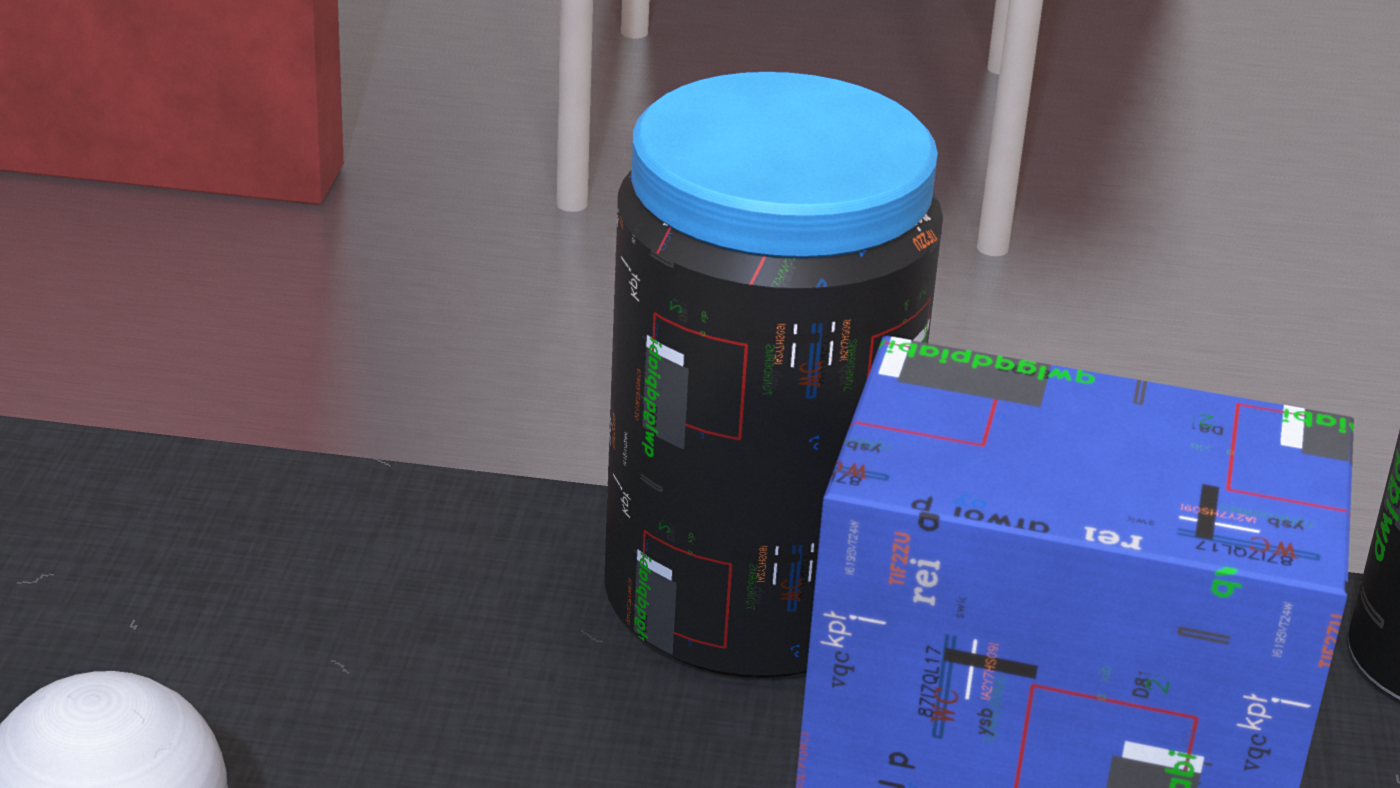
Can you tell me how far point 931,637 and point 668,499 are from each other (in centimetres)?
18.1

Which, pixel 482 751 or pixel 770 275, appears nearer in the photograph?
pixel 770 275

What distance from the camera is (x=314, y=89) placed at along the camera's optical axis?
205.4 cm

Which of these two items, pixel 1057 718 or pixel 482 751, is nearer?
pixel 1057 718

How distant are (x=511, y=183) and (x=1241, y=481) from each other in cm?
176.7

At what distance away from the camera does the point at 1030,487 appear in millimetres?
435

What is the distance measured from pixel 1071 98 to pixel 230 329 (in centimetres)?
91.1

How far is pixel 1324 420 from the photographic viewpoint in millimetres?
459

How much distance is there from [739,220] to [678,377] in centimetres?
4.8

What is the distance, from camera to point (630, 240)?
0.590m

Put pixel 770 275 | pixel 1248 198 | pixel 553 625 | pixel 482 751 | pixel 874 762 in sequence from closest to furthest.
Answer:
pixel 874 762 → pixel 770 275 → pixel 482 751 → pixel 553 625 → pixel 1248 198

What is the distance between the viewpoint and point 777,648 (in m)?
0.630

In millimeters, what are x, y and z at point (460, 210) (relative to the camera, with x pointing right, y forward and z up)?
(-214, 2125, 164)

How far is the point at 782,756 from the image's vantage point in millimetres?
617

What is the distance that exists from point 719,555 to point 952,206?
159.4cm

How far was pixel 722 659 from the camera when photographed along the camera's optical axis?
63.3cm

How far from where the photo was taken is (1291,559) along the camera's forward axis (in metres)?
0.420

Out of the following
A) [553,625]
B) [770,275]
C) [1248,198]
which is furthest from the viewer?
[1248,198]

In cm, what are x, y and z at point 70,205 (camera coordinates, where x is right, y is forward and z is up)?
(-55.6, 209.8, 16.7)

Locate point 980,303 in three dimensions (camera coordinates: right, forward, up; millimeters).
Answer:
(240, 2033, 78)

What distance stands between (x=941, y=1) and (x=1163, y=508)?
2.192 metres

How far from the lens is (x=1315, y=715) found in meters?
0.428

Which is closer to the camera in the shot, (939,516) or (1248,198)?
(939,516)
